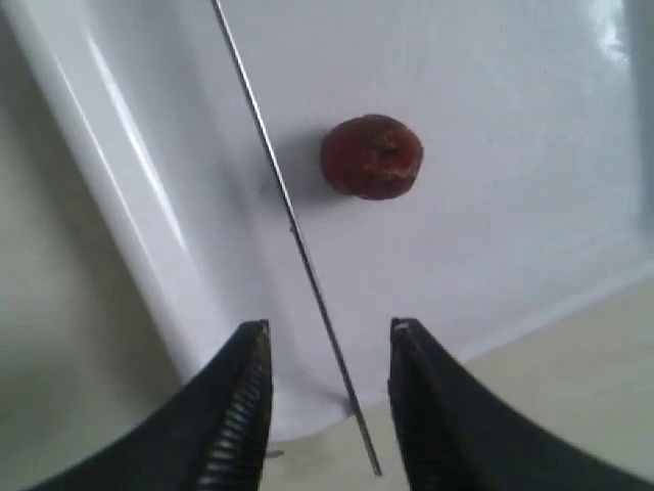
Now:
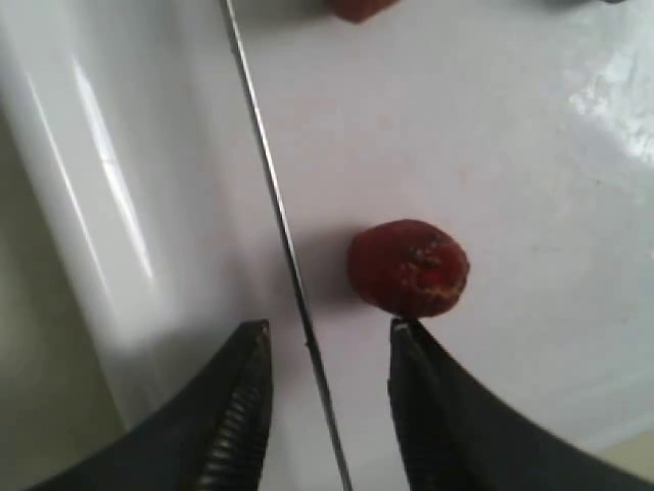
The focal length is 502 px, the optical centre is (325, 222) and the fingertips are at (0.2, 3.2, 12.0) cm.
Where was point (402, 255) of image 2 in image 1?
[363, 143]
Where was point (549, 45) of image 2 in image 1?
out of view
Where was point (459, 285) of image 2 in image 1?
[414, 166]
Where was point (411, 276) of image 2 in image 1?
[371, 161]
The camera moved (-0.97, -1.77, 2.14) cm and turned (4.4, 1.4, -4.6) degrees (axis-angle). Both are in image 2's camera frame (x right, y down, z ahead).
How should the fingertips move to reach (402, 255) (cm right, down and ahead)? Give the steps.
Same point in image 1: (363, 143)
Lens distortion: small
Corrected for the turn = (363, 143) rotated by (-4.4, -1.4, 4.6) degrees = (355, 185)
Parallax in y = 185 − 255 = -70 px
Pixels from centre = 185 − 222 = -37 px
Depth = (focal length × move down − pixels from centre × move ahead) / parallax = (502 × (-1.77) − (-37) × 2.14) / (-70) = (-888.54 − (-79.18)) / (-70) = -809.36 / (-70) = 11.6 cm
Right of the camera = (x − centre x) × depth / focal length = (402 − 325) × 11.6 / 502 = 1.8 cm
Down from the camera = (y − centre y) × depth / focal length = (255 − 222) × 11.6 / 502 = 0.8 cm
From the fingertips = (right, down, depth) − fingertips = (1.8, 0.8, 11.6) − (0.2, 3.2, 12.0) = (1.6, -2.4, -0.4) cm
Between the fingers? no
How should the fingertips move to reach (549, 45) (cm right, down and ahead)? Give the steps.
Same point in image 1: out of view, so can't triangulate
Estimated depth ≈ 13.6 cm
Right of the camera = (x − centre x) × depth / focal length = (549 − 325) × 13.6 / 502 = 6.1 cm
Down from the camera = (y − centre y) × depth / focal length = (45 − 222) × 13.6 / 502 = -4.8 cm
From the fingertips = (right, down, depth) − fingertips = (6.1, -4.8, 13.6) − (0.2, 3.2, 12.0) = (5.9, -8.0, 1.6) cm
Between the fingers? no
